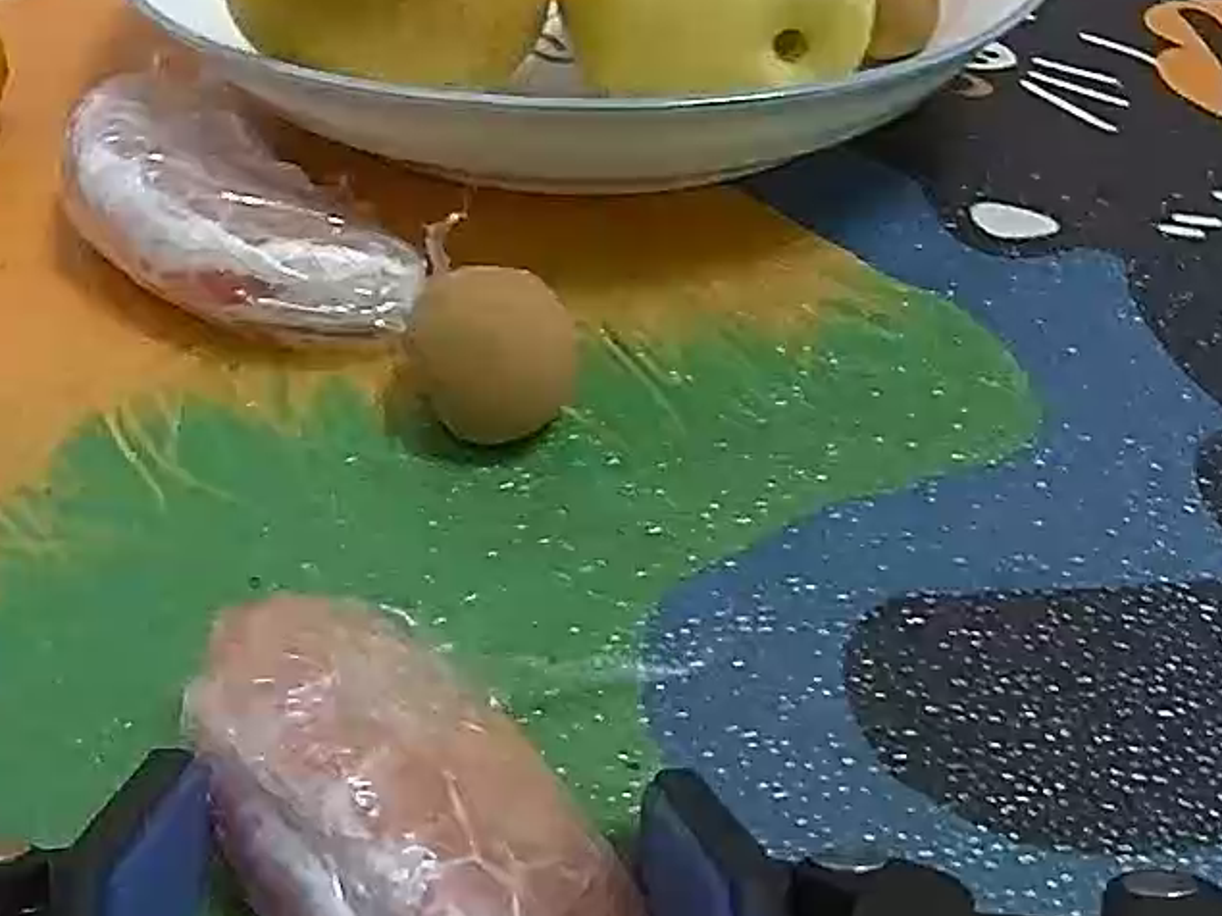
Picture-wise, does getting the white bowl near (x=535, y=133) to the small brown round fruit near (x=491, y=351) require moving it down or up?
1: down 2: up
1
Does the width of the small brown round fruit near (x=491, y=351) fall short of 10 millimeters?
1: No 2: Yes
1
